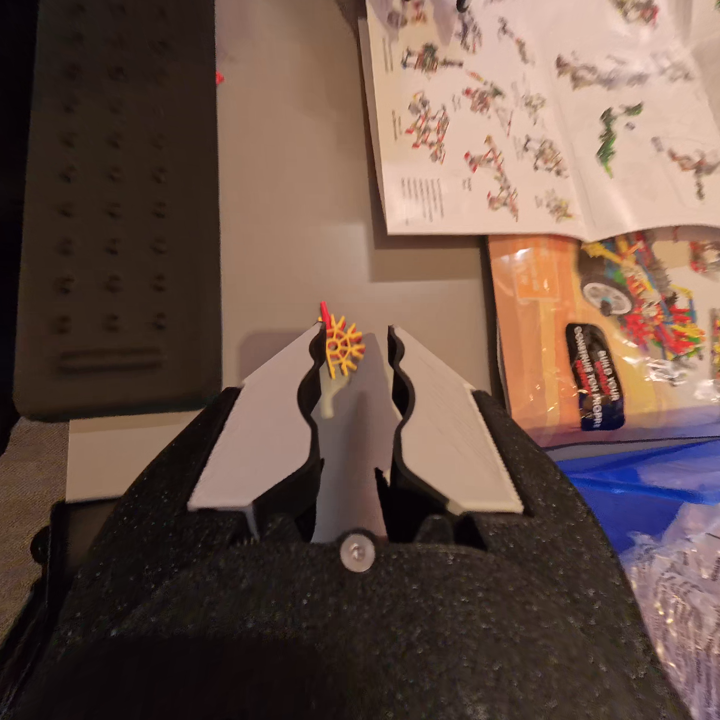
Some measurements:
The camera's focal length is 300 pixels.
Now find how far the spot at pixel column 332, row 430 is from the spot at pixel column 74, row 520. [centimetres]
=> 14.1 centimetres
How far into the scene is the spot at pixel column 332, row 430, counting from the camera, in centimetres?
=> 18.4 centimetres
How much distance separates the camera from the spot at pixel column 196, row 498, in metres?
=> 0.063 metres
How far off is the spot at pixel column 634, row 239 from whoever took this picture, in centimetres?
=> 22.3 centimetres
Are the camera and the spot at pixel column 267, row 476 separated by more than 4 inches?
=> No
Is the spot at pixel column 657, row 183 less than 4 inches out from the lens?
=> No
